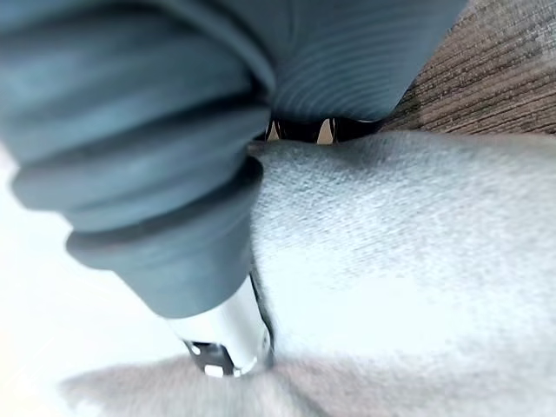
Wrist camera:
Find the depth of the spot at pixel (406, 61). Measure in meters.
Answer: It's 0.092 meters away.
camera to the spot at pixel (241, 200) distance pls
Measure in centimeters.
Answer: About 6.1 centimeters.
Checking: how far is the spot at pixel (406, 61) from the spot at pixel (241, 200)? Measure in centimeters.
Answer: Roughly 8.2 centimeters.
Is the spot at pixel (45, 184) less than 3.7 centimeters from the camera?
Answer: No
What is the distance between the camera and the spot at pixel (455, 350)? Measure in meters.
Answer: 0.082 meters.
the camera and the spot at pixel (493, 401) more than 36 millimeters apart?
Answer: Yes
